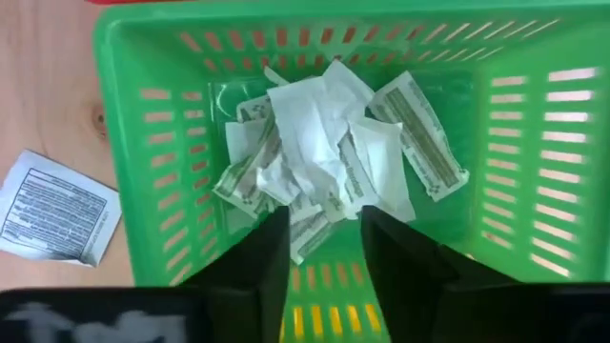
### Quick question: the green slotted plastic bin located at (505, 60) or the small white sachet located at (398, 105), which is farther from the gripper's fingertips?
green slotted plastic bin

### Checking alignment: is the plain white packet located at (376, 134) over 0.6 inches off the gripper's pointing line? True or false?
true

